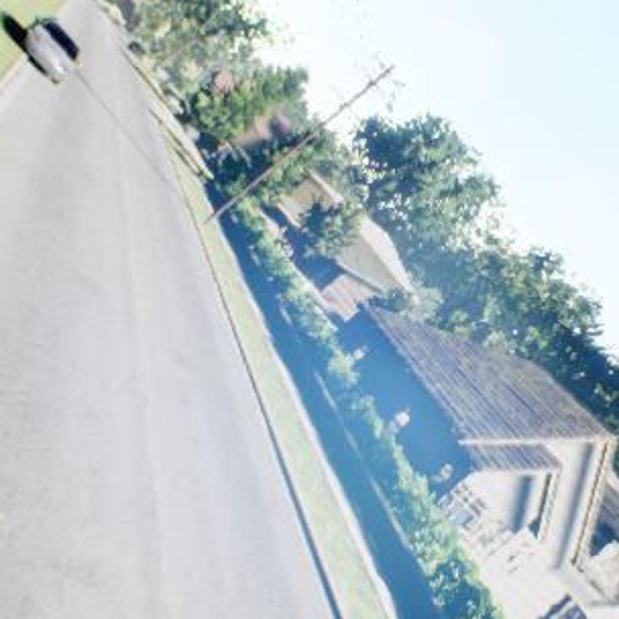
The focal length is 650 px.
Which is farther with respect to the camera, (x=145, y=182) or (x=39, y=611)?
(x=145, y=182)

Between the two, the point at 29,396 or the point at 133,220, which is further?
the point at 133,220

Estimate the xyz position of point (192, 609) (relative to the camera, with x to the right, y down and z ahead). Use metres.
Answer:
(-1.40, 3.79, 8.48)

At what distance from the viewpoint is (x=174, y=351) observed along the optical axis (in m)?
15.4

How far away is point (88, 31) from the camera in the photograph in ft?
192

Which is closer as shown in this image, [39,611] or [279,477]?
[39,611]

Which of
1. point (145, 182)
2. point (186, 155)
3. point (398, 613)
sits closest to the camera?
point (398, 613)

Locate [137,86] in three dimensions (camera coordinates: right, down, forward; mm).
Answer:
(-13993, -18850, 59575)

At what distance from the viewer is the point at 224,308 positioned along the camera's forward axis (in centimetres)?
2334

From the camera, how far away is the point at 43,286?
40.4 ft

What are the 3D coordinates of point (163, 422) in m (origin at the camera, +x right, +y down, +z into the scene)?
(-2.45, 2.01, 12.07)

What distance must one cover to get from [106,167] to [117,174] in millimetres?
705

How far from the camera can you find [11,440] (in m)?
8.26

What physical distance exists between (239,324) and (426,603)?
37.2 ft

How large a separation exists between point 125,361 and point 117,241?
21.0 feet

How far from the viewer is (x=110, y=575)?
779cm

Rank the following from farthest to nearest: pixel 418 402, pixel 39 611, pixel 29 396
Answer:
pixel 418 402
pixel 29 396
pixel 39 611

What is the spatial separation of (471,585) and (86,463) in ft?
32.8

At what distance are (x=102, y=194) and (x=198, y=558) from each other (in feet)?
45.7

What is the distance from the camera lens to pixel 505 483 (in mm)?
21396

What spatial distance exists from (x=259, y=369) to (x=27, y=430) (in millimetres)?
11892

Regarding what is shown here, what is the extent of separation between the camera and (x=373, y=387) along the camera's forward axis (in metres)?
26.0

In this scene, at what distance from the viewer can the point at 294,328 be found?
1058 inches
